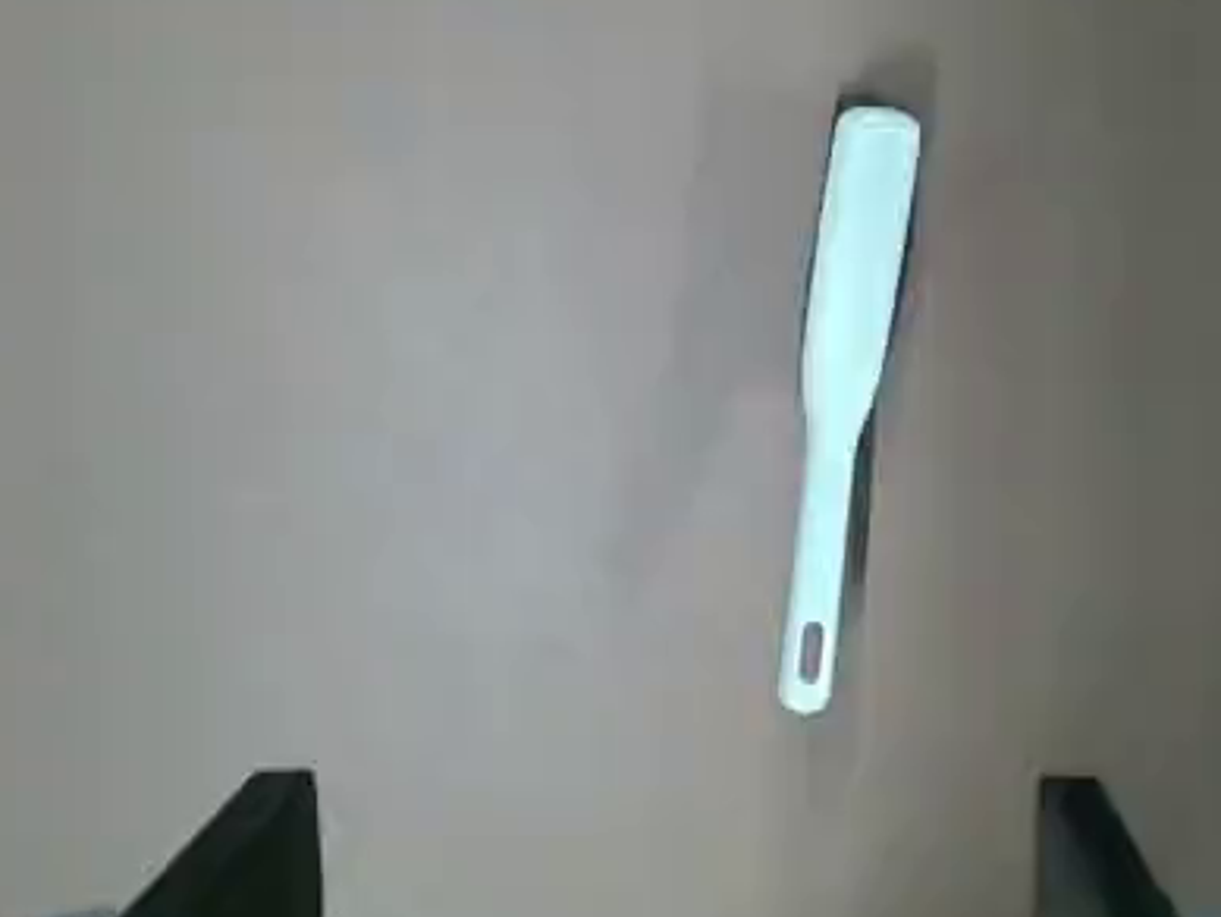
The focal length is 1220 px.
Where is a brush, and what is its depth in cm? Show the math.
Location: (874, 149)
Edge pixels: (790, 706), (882, 107)
Span in the image = √((882 − 790)² + (706 − 107)²) = 606 px
Real span ≈ 27.2 cm
Distance from the camera = focal length × real span / span in the image = 1220 × 27.2 / 606 = 54.8 cm
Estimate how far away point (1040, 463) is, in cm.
62.0
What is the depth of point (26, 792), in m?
0.66
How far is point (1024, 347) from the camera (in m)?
0.61
